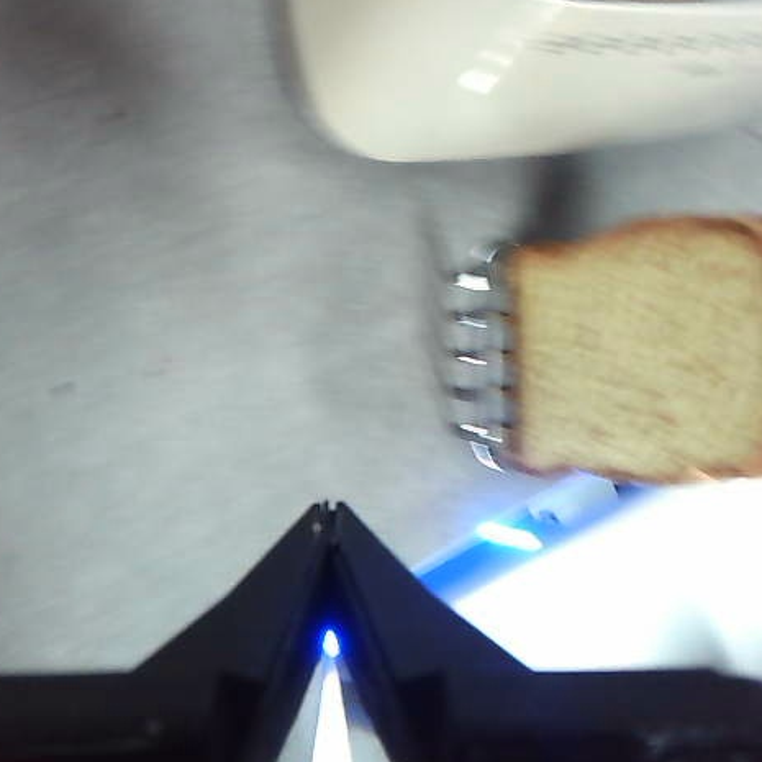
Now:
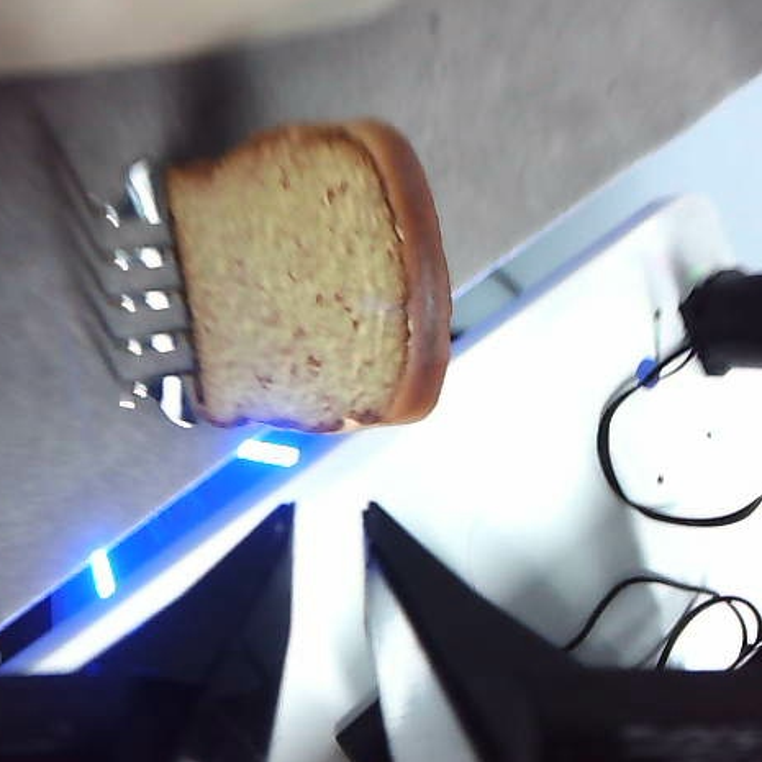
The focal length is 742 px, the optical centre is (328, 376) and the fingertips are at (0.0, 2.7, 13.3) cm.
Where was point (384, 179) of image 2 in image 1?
out of view
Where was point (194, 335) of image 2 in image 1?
[516, 391]
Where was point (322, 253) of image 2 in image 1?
[699, 328]
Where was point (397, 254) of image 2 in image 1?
out of view
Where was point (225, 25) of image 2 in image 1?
[587, 130]
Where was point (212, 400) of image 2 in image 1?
[526, 449]
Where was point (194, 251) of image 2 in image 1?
[539, 319]
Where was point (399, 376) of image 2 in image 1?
out of view
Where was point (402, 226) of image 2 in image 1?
out of view
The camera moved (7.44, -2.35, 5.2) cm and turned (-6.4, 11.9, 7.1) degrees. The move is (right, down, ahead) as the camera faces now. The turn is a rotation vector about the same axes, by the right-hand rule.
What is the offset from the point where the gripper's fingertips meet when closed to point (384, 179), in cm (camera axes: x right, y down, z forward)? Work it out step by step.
Same point in image 1: out of view, so can't triangulate
Depth by eye ≈ 22.0 cm
Right of the camera = (x − centre x) × depth / focal length = (384 − 328) × 22.0 / 742 = 1.7 cm
Down from the camera = (y − centre y) × depth / focal length = (179 − 376) × 22.0 / 742 = -5.8 cm
Offset = (right, down, depth) − fingertips = (1.7, -5.8, 22.0) − (0.0, 2.7, 13.3) = (1.7, -8.5, 8.7) cm
Would the fingertips close on that exact spot? no
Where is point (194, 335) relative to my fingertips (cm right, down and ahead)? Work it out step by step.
Same point in image 1: (516, 391)
Lens distortion: small
Corrected for the turn = (516, 391) rotated by (6.4, -11.9, -7.1) degrees = (354, 295)
Shift in x = 354 − 194 = 160 px
Pixels from centre = 354 − 328 = 26 px
Depth = (focal length × move right − pixels from centre × move ahead) / shift = (742 × 7.44 − 26 × 5.2) / 160 = (5520.48 − 135.2) / 160 = 5385.28 / 160 = 33.7 cm
Right of the camera = (x − centre x) × depth / focal length = (194 − 328) × 33.7 / 742 = -6.1 cm
Down from the camera = (y − centre y) × depth / focal length = (335 − 376) × 33.7 / 742 = -1.9 cm
Offset = (right, down, depth) − fingertips = (-6.1, -1.9, 33.7) − (0.0, 2.7, 13.3) = (-6.1, -4.6, 20.4) cm
Would the fingertips close on that exact spot? no
